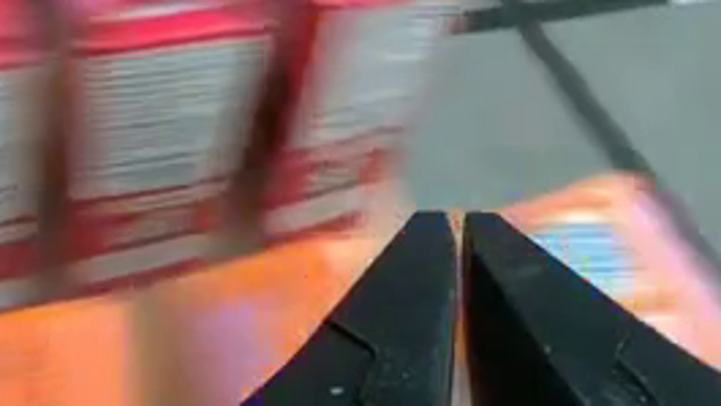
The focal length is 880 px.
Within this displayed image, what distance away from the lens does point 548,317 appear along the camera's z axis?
78 mm

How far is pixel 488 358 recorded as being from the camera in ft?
0.301

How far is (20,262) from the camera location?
247 mm

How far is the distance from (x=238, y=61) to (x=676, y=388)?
0.164 metres

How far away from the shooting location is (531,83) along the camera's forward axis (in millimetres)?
1824

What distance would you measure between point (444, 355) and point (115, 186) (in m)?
0.179

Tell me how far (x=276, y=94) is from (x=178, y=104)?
3.6 cm

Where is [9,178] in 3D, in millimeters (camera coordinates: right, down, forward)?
(-84, -6, 215)

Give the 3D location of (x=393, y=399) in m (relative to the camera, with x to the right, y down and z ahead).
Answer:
(0.002, 0.014, 0.065)

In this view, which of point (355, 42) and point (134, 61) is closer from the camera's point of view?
point (134, 61)

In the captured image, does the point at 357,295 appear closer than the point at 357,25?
Yes

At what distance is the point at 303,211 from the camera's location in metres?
0.294

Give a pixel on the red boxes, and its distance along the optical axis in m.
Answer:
(72, 64), 0.200 m

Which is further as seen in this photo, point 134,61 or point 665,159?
point 665,159

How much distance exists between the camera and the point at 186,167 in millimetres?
241

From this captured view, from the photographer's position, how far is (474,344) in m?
0.096

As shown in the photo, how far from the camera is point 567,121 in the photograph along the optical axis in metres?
1.778

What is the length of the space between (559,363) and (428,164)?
61.10 inches
